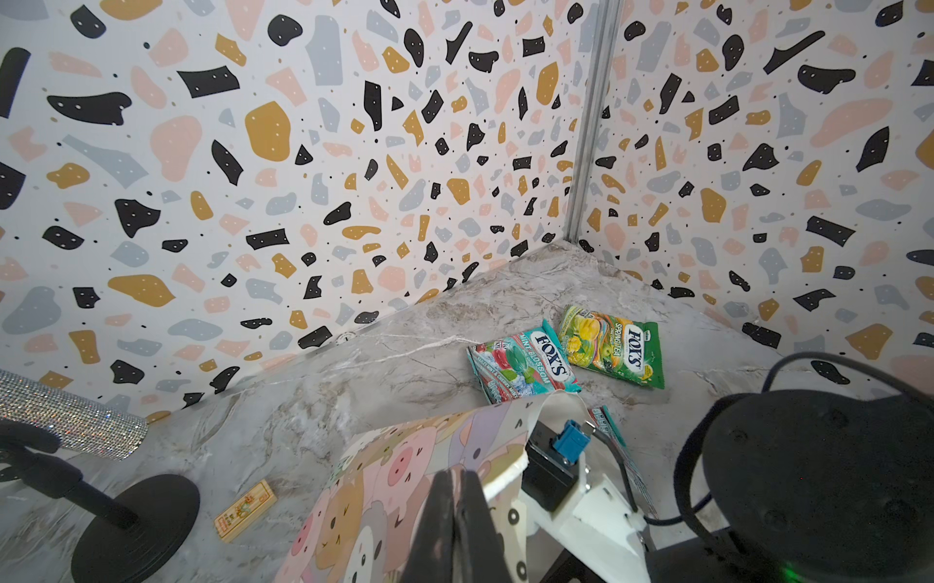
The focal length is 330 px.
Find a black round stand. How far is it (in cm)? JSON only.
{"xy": [115, 555], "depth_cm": 35.1}
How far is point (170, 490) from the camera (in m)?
0.401
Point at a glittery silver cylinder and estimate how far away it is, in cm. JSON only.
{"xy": [95, 430], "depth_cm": 28.8}
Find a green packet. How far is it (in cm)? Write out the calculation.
Position in the image: (611, 345)
Edges: (559, 334), (661, 356)
Span in pixels = √((661 − 559)² + (356 − 334)²) = 104 px
Real span ≈ 16.3 cm
Distance = focal length × real span / span in pixels = 330 × 16.3 / 104 = 51.7 cm
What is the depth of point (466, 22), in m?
0.493
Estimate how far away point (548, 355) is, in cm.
51.3
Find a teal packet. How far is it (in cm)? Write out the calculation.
Position in the image: (520, 365)
Edges: (480, 385), (564, 354)
Span in pixels = √((564 − 480)² + (385 − 354)²) = 90 px
Real span ≈ 14.3 cm
Distance = focal length × real span / span in pixels = 330 × 14.3 / 90 = 52.4 cm
